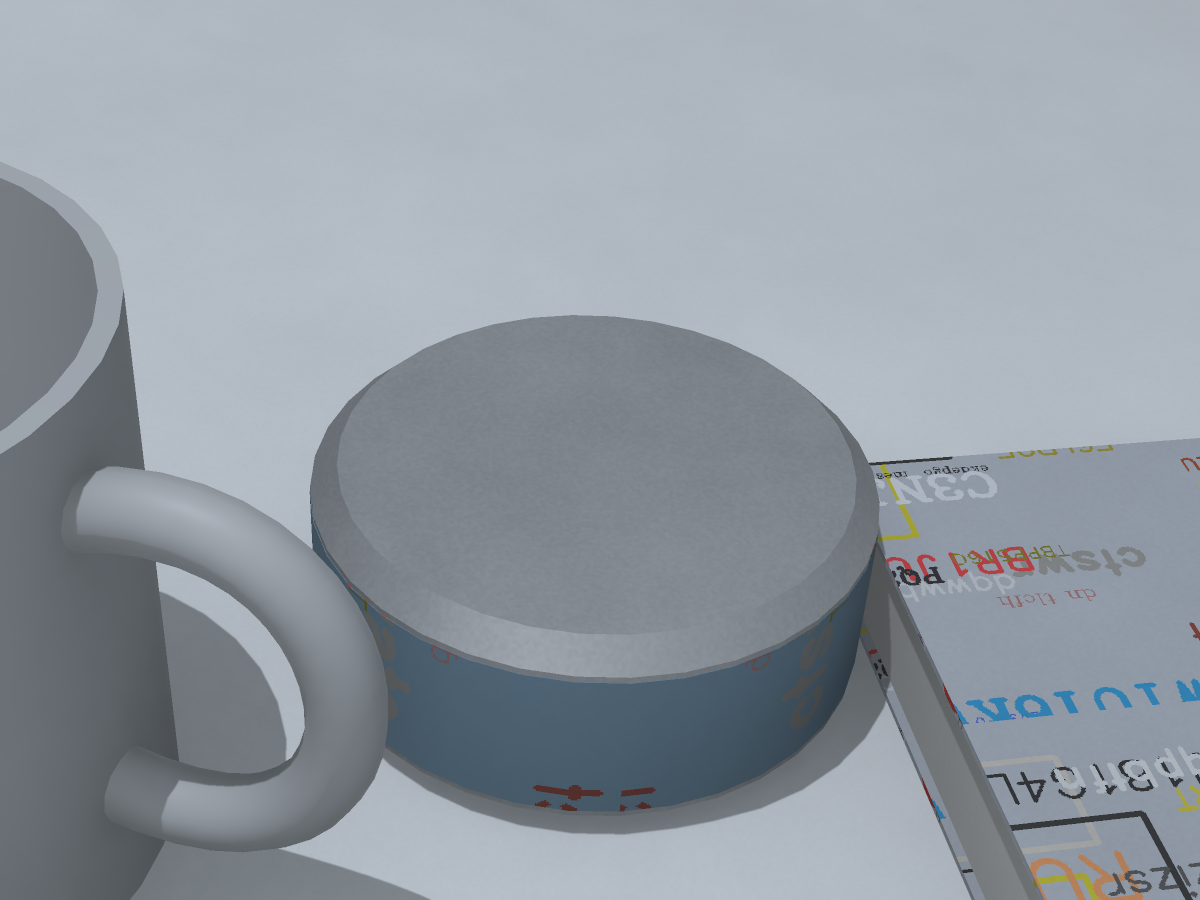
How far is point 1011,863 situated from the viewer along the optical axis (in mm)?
251

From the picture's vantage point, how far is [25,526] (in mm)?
207

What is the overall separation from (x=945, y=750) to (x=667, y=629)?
5.0cm

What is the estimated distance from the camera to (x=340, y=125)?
0.43 meters

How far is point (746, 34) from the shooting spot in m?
0.48

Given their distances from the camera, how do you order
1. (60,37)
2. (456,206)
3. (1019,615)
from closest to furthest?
1. (1019,615)
2. (456,206)
3. (60,37)

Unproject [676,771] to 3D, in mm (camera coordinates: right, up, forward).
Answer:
(11, -45, 263)

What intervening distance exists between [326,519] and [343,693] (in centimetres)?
5.9

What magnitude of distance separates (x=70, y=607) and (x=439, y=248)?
0.18 metres

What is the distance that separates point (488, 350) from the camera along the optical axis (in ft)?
0.99

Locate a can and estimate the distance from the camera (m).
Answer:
(598,560), 0.262 m

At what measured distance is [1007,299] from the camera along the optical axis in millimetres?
388

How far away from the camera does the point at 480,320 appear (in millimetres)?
372

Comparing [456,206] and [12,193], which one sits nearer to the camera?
[12,193]

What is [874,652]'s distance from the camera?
0.985 ft

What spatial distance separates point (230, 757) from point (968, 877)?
0.352 ft

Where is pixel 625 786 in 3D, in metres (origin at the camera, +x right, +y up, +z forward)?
(0.004, -0.047, 0.262)

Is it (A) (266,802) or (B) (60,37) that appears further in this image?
(B) (60,37)
